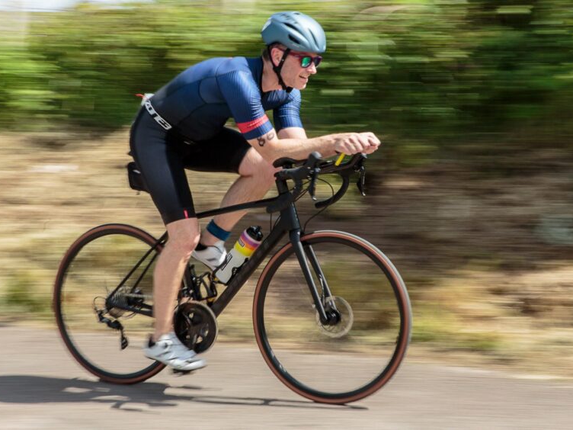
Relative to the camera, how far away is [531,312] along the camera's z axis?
5831mm

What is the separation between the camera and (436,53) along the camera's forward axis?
6.69 m

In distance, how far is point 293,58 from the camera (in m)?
4.28

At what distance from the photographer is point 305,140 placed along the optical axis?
426cm

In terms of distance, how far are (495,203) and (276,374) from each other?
291cm

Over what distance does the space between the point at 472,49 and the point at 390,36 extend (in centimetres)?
64

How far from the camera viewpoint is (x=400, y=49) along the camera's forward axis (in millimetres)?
6763

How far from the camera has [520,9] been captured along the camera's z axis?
253 inches

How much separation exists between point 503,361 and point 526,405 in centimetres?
80

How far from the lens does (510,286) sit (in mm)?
6025

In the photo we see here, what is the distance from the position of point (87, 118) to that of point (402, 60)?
3664 millimetres

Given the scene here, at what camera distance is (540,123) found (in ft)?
22.3

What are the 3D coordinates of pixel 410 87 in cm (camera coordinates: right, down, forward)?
(94, -97, 678)

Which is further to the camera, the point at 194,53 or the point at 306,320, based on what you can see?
the point at 194,53

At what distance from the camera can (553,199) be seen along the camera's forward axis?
264 inches

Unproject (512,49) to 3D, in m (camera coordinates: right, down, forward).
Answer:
(1.64, -1.21, 6.49)

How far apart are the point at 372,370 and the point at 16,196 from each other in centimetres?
465

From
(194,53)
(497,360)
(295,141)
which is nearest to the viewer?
(295,141)

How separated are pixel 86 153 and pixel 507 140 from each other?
3942 millimetres

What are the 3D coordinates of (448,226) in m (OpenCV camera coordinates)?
(1.21, 0.08, 6.65)

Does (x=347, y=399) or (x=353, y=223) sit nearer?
(x=347, y=399)

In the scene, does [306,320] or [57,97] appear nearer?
[306,320]

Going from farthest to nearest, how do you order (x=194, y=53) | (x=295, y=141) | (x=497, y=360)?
(x=194, y=53) → (x=497, y=360) → (x=295, y=141)
